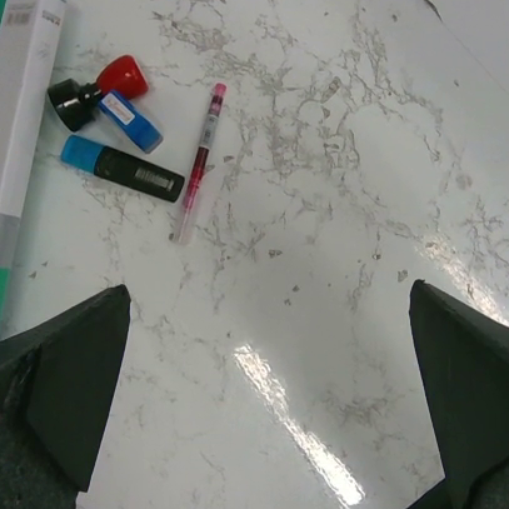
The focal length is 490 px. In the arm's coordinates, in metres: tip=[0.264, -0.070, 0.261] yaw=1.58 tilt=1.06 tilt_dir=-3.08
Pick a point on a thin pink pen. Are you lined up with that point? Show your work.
Thin pink pen: at (208, 134)
Going straight down, the gripper lands at: (303, 310)
Gap right in the picture ~ -0.077 m
Gap up in the picture ~ 0.146 m
Picture right, in the arm's axes = (cos(yaw), sin(yaw)) = (cos(1.58), sin(1.58)) = (-0.009, 1.000)
Picture up, in the arm's axes = (-sin(yaw), cos(yaw)) = (-1.000, -0.009)
Move = gap right * picture right + gap up * picture up = -0.077 * (-0.009, 1.000) + 0.146 * (-1.000, -0.009) = (-0.145, -0.078) m
Target = tip + move = (0.264, -0.070) + (-0.145, -0.078) = (0.119, -0.148) m
Length of the move = sqrt((-0.145)**2 + (-0.078)**2) = 0.165 m
Lined up (within 0.02 m)? 0.165 >= 0.02, so no
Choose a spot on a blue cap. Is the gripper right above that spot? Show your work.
Blue cap: at (80, 153)
Going straight down, the gripper lands at: (303, 310)
Gap right in the picture ~ -0.183 m
Gap up in the picture ~ 0.130 m
Picture right, in the arm's axes = (cos(yaw), sin(yaw)) = (cos(1.58), sin(1.58)) = (-0.009, 1.000)
Picture up, in the arm's axes = (-sin(yaw), cos(yaw)) = (-1.000, -0.009)
Move = gap right * picture right + gap up * picture up = -0.183 * (-0.009, 1.000) + 0.130 * (-1.000, -0.009) = (-0.128, -0.184) m
Target = tip + move = (0.264, -0.070) + (-0.128, -0.184) = (0.136, -0.254) m
Length of the move = sqrt((-0.128)**2 + (-0.184)**2) = 0.224 m
Lined up (within 0.02 m)? 0.224 >= 0.02, so no
